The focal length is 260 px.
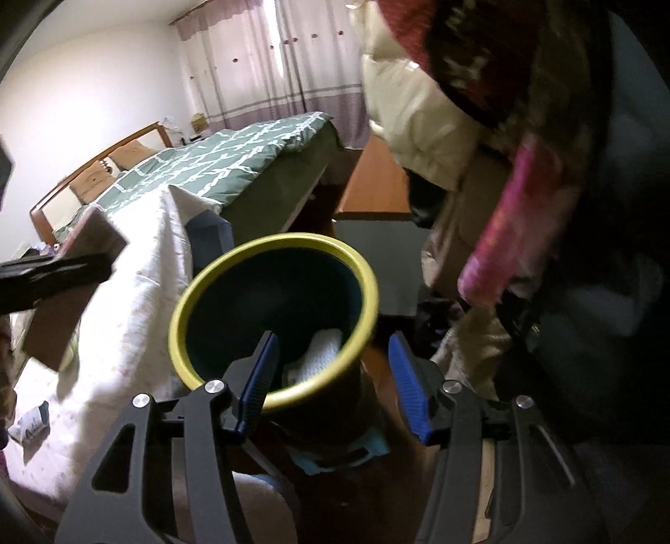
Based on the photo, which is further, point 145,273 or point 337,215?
point 337,215

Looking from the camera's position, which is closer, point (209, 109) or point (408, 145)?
point (408, 145)

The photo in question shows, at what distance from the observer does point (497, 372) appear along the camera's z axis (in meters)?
0.250

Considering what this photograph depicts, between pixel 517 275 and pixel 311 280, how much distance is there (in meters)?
0.261

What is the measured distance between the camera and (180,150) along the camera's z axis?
212.9 centimetres

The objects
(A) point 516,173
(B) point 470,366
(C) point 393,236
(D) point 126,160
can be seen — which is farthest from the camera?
(D) point 126,160

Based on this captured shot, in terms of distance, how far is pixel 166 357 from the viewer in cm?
23.4

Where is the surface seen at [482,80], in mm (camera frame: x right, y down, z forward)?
(104, -134, 117)

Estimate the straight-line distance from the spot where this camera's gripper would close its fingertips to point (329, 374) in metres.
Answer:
0.073

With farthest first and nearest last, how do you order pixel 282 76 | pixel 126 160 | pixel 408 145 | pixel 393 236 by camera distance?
pixel 282 76
pixel 126 160
pixel 393 236
pixel 408 145

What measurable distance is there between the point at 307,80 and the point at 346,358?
121.03 inches

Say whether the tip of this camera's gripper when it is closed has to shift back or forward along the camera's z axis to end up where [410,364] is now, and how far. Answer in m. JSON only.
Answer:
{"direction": "back", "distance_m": 0.038}

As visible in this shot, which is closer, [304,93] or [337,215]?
[337,215]

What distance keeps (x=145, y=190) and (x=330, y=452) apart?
1816 mm

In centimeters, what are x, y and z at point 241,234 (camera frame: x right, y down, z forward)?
(-35.7, -15.5, 95.9)

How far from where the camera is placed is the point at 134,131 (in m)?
1.968

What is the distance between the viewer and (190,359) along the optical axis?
234 millimetres

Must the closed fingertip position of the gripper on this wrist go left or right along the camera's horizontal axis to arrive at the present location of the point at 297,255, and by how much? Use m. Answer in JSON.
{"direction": "left", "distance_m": 0.048}

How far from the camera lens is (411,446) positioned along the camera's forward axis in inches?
26.02

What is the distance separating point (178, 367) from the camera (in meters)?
0.208

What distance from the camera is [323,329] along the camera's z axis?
1.331 feet

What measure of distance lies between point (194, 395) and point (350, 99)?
2997mm

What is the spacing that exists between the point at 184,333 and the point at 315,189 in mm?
2085

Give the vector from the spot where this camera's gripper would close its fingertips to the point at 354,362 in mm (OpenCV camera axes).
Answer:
(16, 35, 69)

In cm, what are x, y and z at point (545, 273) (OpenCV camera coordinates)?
(15.8, 0.0, 14.3)

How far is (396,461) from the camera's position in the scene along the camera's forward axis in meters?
0.634

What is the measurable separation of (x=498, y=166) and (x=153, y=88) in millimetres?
3748
